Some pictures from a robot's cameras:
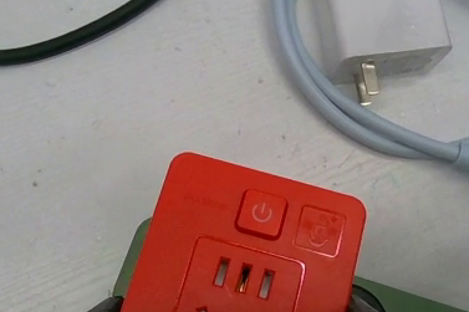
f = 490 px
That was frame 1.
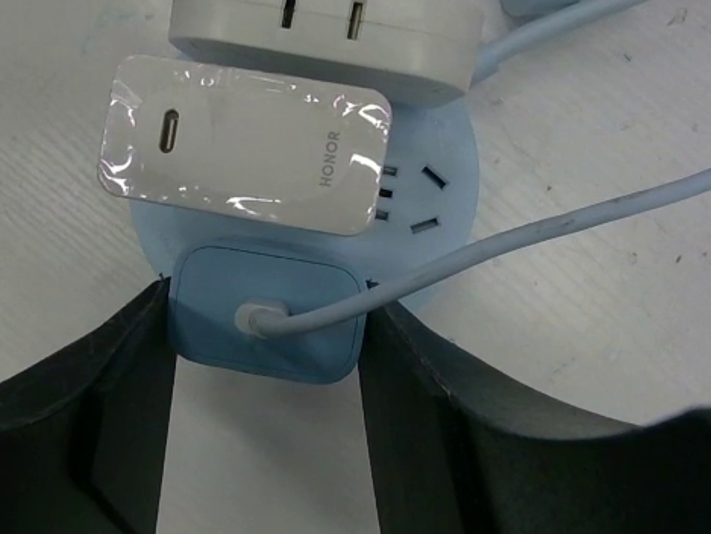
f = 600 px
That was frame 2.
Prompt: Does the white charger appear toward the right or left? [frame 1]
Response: right

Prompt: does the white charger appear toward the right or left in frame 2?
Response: left

